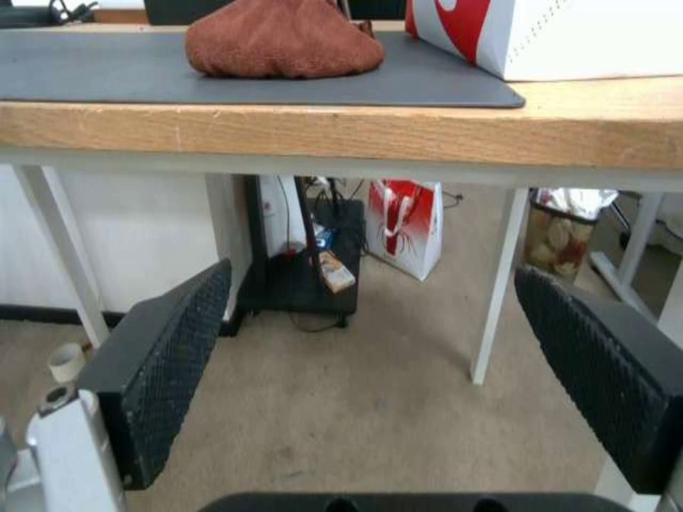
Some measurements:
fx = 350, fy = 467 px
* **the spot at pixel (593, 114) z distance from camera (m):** 0.193
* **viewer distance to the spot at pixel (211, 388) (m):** 1.048
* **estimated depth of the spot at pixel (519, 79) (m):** 0.265
